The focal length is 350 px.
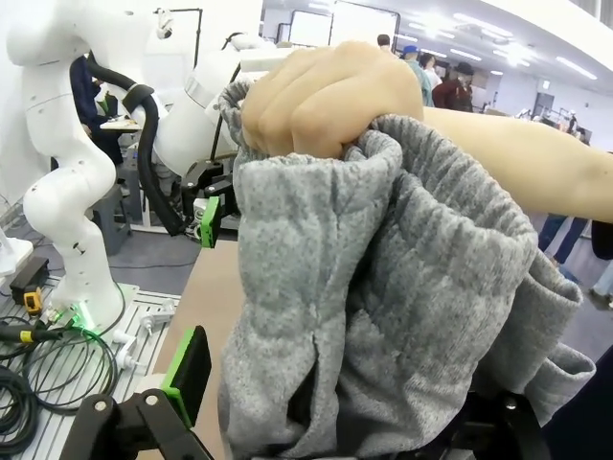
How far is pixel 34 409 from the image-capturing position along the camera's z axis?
1.514 feet

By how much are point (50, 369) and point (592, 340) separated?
307.2 cm

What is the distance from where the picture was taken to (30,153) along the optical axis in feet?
7.66

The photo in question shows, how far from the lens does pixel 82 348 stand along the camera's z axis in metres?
0.64

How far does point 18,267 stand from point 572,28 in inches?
193.19

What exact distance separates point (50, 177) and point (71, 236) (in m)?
0.12

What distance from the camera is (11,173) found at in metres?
2.12

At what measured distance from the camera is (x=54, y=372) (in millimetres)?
566

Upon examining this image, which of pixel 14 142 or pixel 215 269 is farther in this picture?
pixel 14 142

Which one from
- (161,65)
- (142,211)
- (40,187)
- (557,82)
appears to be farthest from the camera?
(557,82)

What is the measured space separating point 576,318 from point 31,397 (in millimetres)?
3175

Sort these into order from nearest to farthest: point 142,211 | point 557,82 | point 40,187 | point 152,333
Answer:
point 40,187, point 152,333, point 142,211, point 557,82

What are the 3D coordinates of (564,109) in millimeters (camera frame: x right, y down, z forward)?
(4530, -2239, 4575)

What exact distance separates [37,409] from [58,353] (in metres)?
0.16

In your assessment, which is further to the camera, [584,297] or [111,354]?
[584,297]

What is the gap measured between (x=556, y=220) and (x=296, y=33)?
4210 millimetres

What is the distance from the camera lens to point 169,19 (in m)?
1.93

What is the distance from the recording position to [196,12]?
6.364 ft

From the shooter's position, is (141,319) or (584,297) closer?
(141,319)

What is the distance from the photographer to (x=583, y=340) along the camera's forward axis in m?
1.89

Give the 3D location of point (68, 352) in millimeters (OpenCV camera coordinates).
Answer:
(-540, 260, 622)

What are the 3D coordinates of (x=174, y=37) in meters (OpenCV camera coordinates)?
(-0.920, -1.387, 2.009)

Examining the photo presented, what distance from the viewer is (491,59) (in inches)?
178.44
